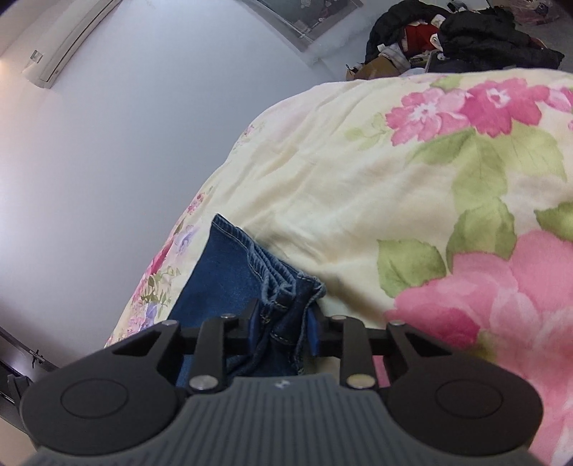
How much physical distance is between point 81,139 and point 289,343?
1941 millimetres

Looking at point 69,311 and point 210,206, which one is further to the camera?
point 69,311

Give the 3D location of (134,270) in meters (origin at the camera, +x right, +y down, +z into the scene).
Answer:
(-1.097, 0.223, 1.771)

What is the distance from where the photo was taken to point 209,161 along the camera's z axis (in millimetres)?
1655

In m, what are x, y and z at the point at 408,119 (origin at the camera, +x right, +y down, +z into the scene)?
(0.098, -0.095, 0.179)

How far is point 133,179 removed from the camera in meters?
1.546

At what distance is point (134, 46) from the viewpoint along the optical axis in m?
1.204

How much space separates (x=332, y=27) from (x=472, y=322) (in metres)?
2.181

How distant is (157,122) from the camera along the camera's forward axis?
4.787 feet

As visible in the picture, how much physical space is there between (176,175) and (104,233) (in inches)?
27.00

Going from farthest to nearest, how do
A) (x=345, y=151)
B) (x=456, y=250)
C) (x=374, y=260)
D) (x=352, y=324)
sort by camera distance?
(x=345, y=151) → (x=374, y=260) → (x=456, y=250) → (x=352, y=324)

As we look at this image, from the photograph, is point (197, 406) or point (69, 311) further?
point (69, 311)

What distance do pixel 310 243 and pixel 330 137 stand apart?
0.133 meters

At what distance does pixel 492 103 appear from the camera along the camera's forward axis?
112 millimetres

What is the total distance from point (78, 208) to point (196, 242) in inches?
65.76

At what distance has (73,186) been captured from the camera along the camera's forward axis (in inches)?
55.63

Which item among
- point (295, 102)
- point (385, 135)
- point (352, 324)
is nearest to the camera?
point (352, 324)

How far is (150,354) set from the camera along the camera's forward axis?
0.065 metres

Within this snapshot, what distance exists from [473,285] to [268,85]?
1824 mm

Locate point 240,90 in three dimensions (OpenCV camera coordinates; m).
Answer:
(-0.276, -0.974, 1.540)

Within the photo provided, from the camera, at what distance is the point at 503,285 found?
0.088 metres

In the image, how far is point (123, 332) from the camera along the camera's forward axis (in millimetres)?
590

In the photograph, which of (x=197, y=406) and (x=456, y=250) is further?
(x=456, y=250)
